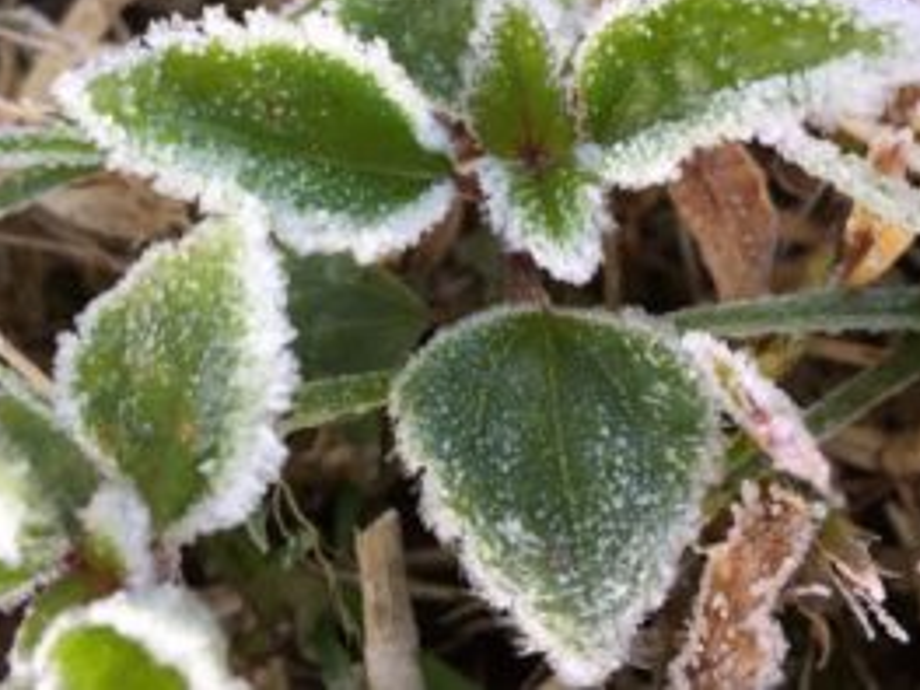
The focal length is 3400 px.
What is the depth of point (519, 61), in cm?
22.5
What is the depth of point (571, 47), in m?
0.231
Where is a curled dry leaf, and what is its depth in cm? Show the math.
Position in the image: (760, 411)
Edge pixels: (690, 334), (834, 492)
Span in pixels = √((834 - 690)² + (492 - 334)²) = 214 px
Actual span ≈ 1.3 cm
Depth = focal length · actual span / span in pixels = 3400 · 1.3 / 214 = 20.7 cm
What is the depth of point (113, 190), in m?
0.258
